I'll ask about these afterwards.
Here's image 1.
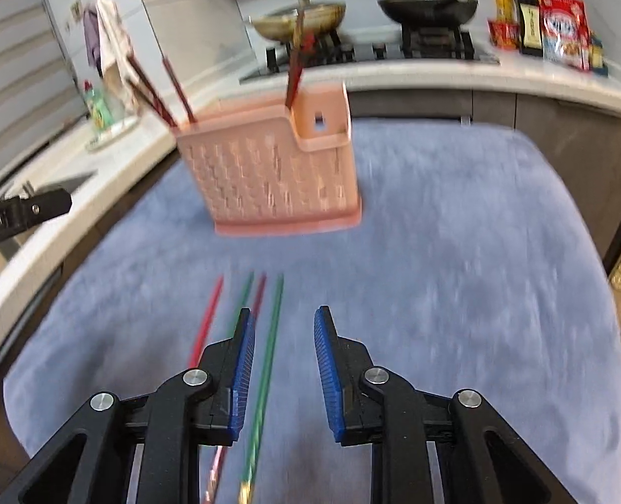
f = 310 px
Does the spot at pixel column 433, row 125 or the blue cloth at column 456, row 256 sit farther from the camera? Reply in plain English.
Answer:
I think the spot at pixel column 433, row 125.
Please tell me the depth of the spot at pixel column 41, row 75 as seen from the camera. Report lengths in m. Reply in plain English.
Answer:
It's about 0.645m away.
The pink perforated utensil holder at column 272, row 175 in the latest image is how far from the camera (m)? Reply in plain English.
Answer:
0.309m, roughly.
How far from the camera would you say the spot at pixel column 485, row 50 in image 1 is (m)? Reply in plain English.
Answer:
Close to 0.711m.
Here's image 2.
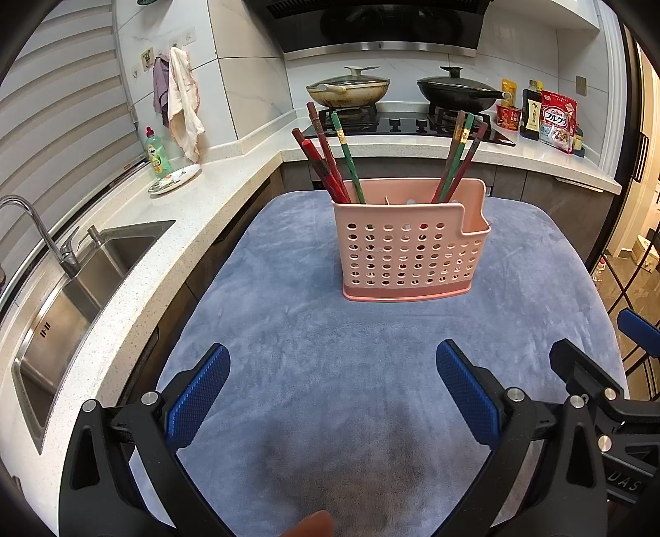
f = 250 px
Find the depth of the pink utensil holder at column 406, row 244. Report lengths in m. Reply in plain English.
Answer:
Maybe 0.267m.
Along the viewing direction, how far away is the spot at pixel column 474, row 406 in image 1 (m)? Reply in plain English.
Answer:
The spot at pixel column 474, row 406 in image 1 sits about 0.065m away.
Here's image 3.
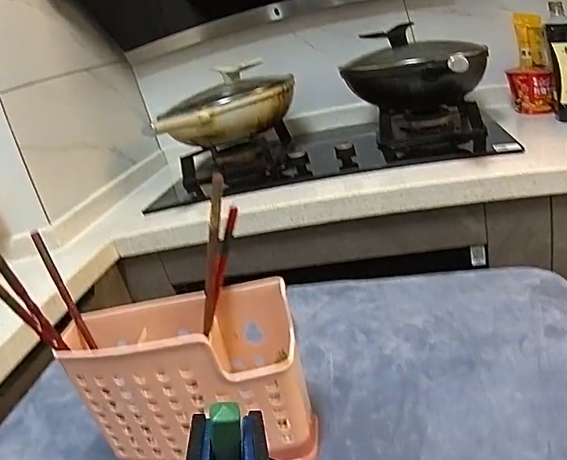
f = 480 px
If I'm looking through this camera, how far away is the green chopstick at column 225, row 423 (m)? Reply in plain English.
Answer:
Somewhere near 0.101m.
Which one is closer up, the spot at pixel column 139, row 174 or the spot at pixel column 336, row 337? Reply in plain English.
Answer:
The nearer one is the spot at pixel column 336, row 337.
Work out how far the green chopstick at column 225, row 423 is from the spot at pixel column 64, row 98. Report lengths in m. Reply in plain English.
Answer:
1.110m or so.
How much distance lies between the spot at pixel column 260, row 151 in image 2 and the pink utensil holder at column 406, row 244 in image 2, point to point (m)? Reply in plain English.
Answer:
About 0.665m.
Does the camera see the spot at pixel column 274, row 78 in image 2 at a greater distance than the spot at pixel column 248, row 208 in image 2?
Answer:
yes
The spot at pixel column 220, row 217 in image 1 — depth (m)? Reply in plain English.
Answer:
That's 0.366m.
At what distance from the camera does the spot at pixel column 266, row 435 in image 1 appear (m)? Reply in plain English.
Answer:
Looks like 0.201m.
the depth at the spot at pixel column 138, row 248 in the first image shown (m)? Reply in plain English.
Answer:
Looks like 0.397m.
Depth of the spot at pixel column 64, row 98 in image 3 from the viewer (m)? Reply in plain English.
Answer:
Roughly 1.029m from the viewpoint.
